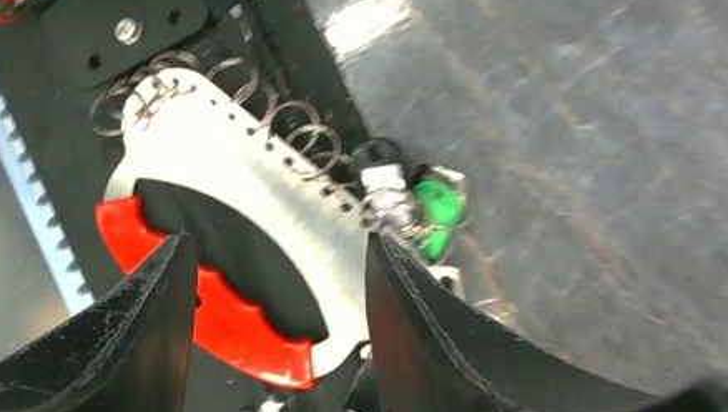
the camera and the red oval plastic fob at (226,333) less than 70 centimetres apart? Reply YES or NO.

YES.

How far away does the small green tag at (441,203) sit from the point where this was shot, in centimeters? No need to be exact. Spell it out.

Twenty-nine centimetres.

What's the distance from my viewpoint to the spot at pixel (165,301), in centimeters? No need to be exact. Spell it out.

Twelve centimetres.

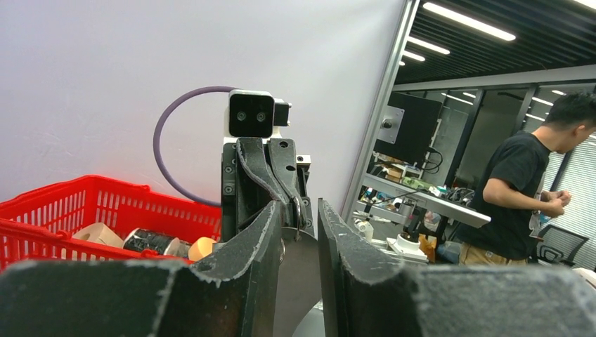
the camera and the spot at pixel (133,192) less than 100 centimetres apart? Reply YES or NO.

YES.

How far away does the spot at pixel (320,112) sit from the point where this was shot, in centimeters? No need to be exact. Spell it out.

Eighty-four centimetres.

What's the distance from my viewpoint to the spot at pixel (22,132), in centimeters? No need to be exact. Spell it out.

Seventy-five centimetres.

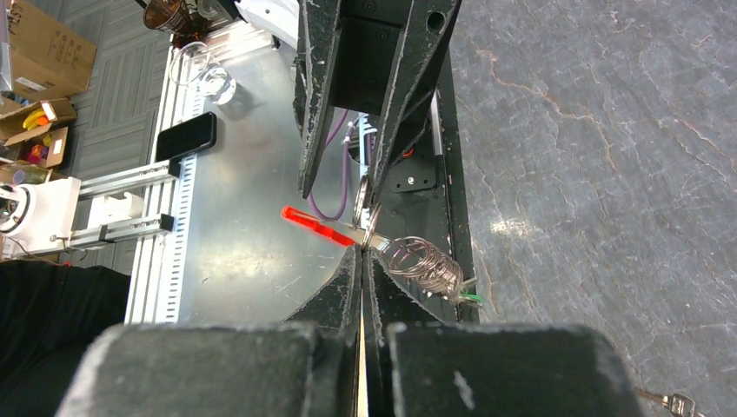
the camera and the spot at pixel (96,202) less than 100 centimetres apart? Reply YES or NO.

YES.

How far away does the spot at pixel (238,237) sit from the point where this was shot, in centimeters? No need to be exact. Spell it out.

Sixty-three centimetres.

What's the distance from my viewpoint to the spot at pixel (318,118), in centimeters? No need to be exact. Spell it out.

Fifteen centimetres.

